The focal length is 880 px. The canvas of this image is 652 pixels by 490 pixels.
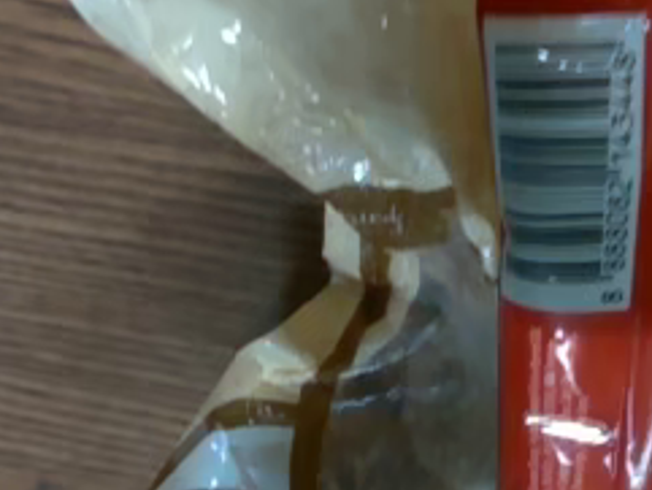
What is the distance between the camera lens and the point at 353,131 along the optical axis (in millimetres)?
109

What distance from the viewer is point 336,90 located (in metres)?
0.108

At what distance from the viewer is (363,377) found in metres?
0.110

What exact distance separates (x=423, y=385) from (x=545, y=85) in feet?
0.148

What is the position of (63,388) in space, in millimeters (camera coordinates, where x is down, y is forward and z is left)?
(31, 203, 55)

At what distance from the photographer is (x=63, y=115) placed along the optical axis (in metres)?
0.180

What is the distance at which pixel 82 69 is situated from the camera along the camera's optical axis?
0.176 m

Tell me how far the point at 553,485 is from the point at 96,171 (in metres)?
0.117

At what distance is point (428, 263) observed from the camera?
0.109m

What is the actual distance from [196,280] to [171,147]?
0.089 feet

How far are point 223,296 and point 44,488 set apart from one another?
0.069 meters

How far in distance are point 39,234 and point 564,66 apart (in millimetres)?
137

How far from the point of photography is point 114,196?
0.183 meters

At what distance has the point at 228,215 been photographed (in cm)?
17.8

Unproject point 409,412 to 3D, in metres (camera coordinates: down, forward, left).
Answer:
(0.021, 0.109, -0.011)

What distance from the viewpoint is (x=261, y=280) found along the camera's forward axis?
0.181 m

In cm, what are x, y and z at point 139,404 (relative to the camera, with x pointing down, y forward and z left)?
(3.4, 19.9, 3.9)

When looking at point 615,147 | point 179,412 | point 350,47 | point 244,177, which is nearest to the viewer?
point 615,147

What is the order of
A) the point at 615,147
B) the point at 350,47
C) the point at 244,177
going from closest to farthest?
the point at 615,147 → the point at 350,47 → the point at 244,177

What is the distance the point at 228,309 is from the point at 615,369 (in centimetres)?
10.6

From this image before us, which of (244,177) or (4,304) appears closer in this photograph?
(244,177)

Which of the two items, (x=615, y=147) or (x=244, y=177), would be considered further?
(x=244, y=177)

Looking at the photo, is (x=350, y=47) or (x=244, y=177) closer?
(x=350, y=47)
